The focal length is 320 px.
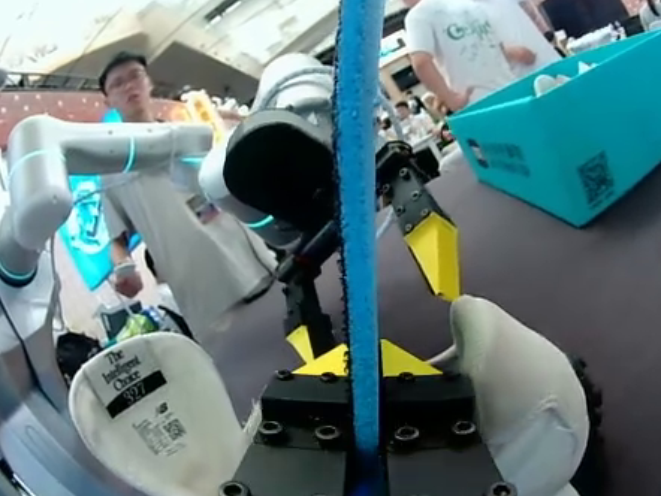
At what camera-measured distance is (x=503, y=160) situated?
0.370m

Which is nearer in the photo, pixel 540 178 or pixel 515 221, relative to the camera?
pixel 540 178

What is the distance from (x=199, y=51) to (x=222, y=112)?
1.361 metres

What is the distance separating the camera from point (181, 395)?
0.125 meters

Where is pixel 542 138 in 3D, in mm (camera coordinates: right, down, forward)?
(196, -102, 233)

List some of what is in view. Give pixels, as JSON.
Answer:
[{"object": "insole", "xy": [359, 127]}]

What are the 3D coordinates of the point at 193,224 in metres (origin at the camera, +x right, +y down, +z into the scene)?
(-0.419, -0.064, 0.896)

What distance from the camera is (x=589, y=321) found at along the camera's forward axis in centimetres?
16.0

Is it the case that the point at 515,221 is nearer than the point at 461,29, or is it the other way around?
the point at 515,221

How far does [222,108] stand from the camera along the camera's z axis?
5680mm

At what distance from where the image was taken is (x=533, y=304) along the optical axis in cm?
21.9

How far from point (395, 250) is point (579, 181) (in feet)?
1.099

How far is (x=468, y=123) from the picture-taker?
419 mm

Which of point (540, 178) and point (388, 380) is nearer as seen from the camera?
point (388, 380)

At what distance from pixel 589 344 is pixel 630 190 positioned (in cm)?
20.7

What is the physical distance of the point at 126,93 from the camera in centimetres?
80.2

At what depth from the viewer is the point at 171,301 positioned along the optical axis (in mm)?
1614

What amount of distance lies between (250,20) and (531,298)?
6.921 meters
